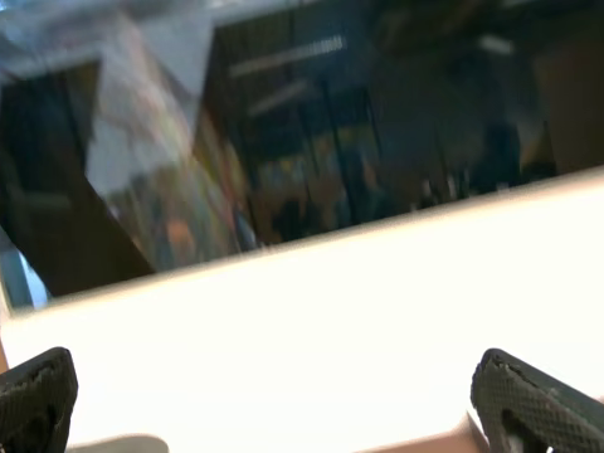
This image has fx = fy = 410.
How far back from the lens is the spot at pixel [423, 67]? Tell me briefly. The estimated depth of the spot at pixel [423, 67] from the camera is 0.748 meters.
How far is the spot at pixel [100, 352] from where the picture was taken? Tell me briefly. The distance from the camera to the spot at pixel [100, 352] is 0.709 meters.
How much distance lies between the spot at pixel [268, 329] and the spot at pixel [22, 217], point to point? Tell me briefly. Going straight from the spot at pixel [268, 329] to the spot at pixel [22, 217] covers 0.514 meters.
